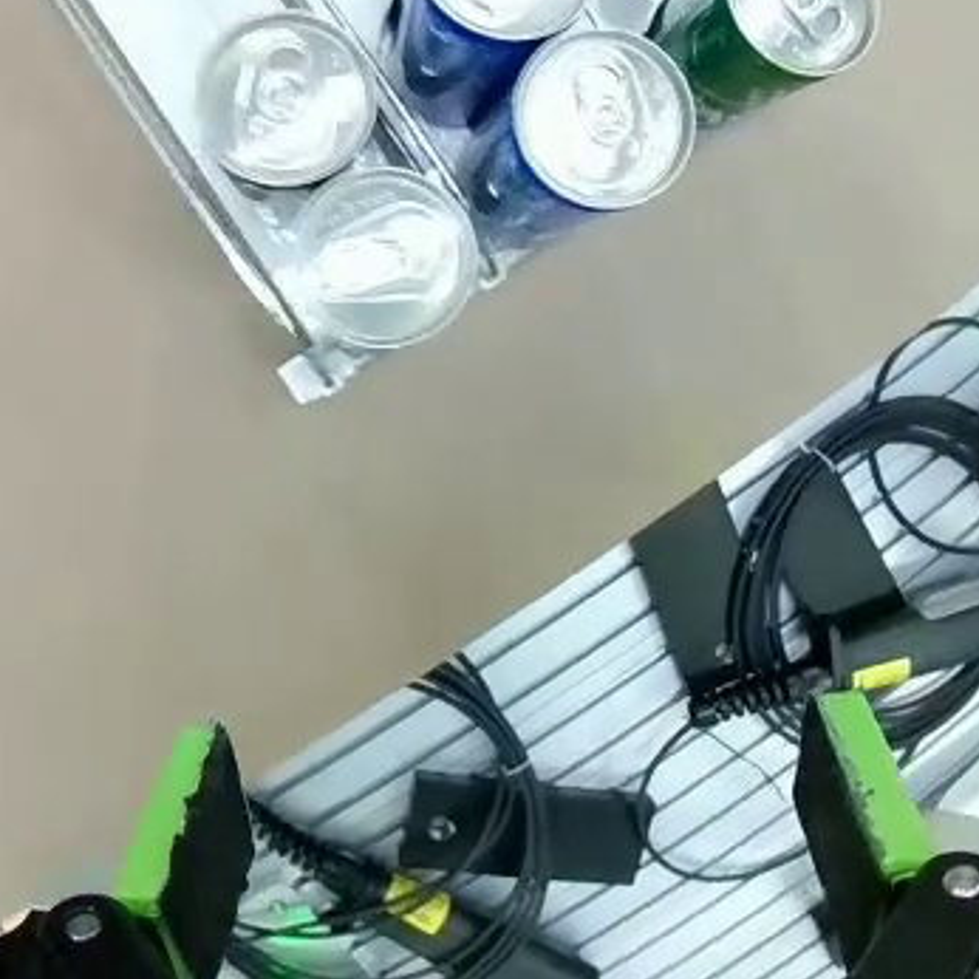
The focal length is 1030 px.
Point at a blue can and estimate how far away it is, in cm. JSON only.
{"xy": [592, 134], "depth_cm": 27.1}
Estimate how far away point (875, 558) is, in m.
0.59
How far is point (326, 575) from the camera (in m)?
0.42
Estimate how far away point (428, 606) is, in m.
0.43
